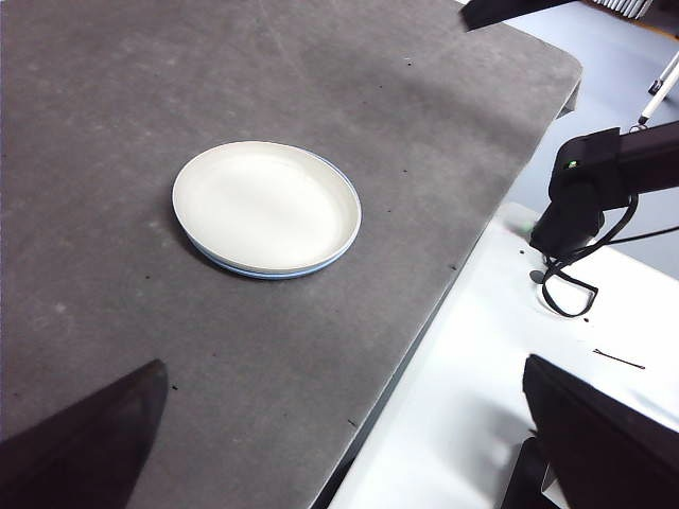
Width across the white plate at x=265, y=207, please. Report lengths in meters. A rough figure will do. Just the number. 0.20
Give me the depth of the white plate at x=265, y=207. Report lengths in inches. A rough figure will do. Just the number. 22
